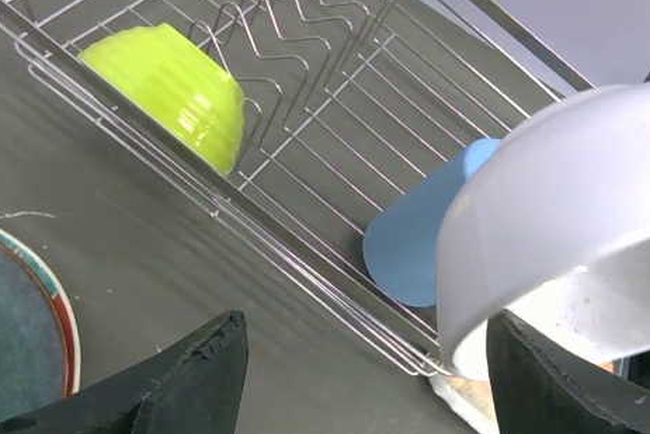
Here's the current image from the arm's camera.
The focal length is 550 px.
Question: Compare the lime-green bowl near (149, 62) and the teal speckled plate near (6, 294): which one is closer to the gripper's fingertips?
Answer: lime-green bowl

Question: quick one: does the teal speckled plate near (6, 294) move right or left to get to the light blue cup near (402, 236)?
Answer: right

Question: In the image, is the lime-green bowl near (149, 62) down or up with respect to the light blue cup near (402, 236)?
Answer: up

